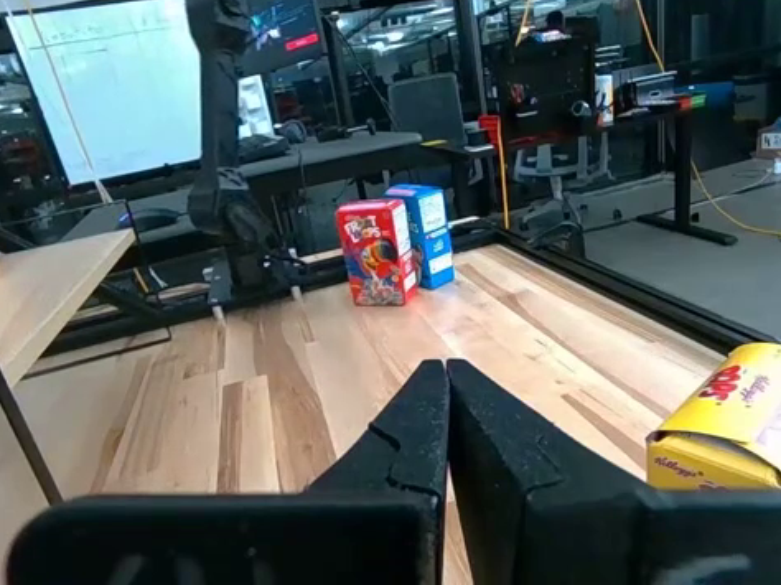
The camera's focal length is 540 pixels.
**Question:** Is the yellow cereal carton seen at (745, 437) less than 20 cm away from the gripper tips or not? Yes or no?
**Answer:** Yes.

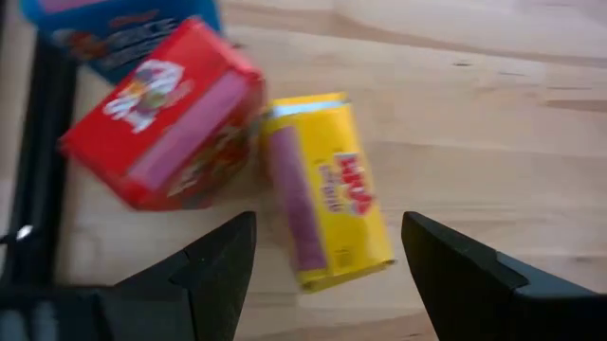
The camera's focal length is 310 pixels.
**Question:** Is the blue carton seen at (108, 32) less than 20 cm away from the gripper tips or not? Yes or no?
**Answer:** Yes.

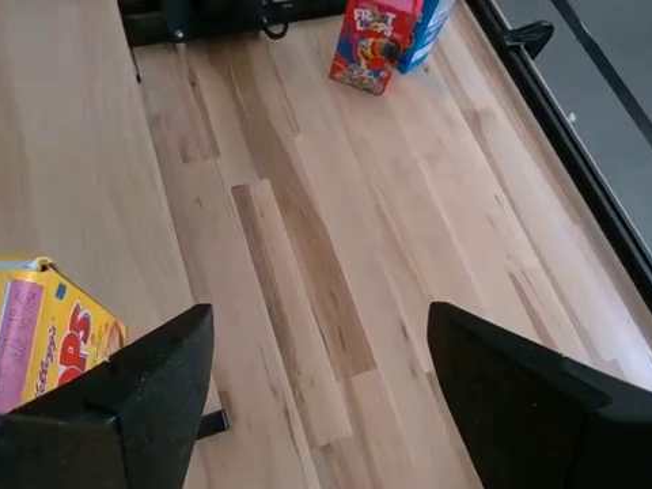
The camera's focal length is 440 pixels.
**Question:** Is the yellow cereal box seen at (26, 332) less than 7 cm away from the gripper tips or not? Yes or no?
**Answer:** No.

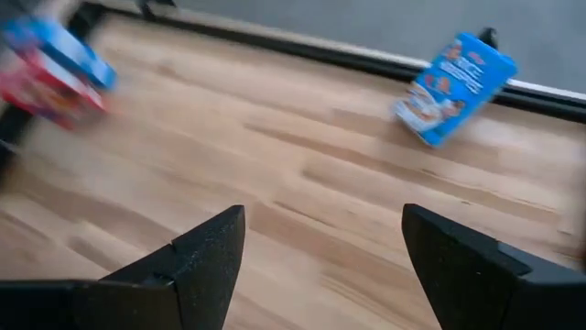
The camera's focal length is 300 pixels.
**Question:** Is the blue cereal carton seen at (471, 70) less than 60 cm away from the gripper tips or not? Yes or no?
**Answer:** Yes.

